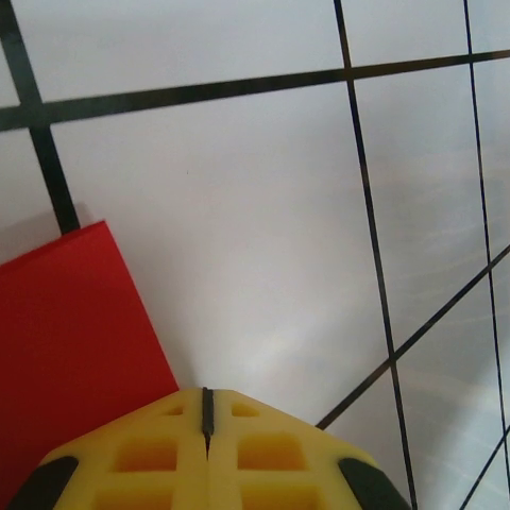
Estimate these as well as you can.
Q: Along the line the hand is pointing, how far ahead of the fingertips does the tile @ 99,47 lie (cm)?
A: 2.1 cm
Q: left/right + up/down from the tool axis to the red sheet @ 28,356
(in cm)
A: left by 3.0 cm, up by 2.6 cm
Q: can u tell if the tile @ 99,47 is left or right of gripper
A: left
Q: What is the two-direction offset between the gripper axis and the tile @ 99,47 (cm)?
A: left by 2.1 cm, up by 7.3 cm
